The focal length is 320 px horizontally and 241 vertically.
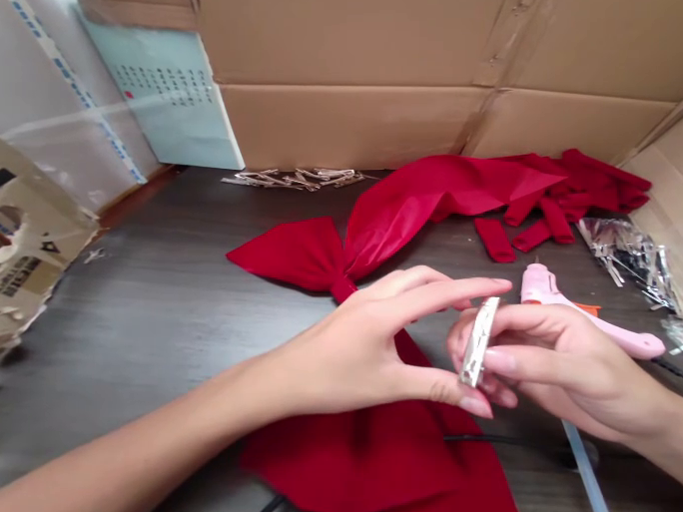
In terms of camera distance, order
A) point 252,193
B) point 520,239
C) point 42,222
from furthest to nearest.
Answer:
point 252,193
point 520,239
point 42,222

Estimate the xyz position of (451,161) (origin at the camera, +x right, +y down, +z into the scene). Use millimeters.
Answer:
(145, -166, 400)

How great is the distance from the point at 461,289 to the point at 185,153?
49.3cm

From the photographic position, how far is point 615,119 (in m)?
0.41

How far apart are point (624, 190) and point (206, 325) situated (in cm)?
55.2

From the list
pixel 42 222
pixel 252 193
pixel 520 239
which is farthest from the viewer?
pixel 252 193

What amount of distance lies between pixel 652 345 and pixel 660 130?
1.343 ft

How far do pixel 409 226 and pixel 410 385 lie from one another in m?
0.23

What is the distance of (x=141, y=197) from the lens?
1.524 feet

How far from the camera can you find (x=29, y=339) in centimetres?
29.5

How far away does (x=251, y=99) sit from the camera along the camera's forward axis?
35.9 centimetres

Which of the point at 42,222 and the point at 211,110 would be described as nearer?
the point at 42,222

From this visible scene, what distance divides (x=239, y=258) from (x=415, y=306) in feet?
0.77

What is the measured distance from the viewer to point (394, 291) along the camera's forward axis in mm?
191

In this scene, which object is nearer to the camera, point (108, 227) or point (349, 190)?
point (108, 227)

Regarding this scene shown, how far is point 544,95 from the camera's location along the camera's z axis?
391 mm

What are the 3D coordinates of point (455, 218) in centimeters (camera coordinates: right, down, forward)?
(15.7, -6.9, 43.0)

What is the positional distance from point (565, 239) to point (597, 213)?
0.14 metres

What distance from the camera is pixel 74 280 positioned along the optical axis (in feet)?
1.10

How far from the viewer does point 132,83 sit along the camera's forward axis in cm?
38.9

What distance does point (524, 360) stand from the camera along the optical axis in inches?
6.60

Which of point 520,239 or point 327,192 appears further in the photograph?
point 327,192

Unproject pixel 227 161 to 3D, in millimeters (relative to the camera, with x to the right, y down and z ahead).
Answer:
(-177, -195, 486)
